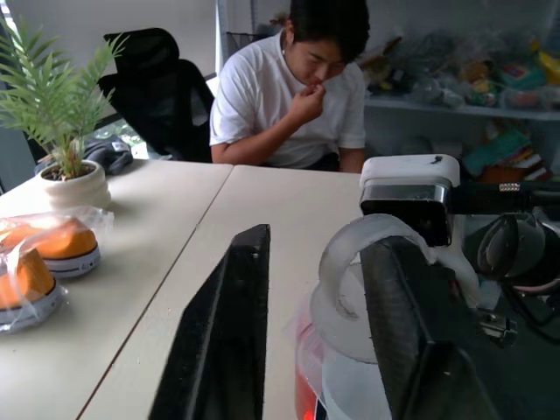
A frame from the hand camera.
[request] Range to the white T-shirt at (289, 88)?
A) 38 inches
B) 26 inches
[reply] A
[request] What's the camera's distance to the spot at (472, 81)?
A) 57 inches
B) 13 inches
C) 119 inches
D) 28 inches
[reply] A
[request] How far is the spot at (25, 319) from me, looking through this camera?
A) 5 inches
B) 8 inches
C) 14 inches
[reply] C
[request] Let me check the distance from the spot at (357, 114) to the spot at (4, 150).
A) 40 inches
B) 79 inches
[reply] A
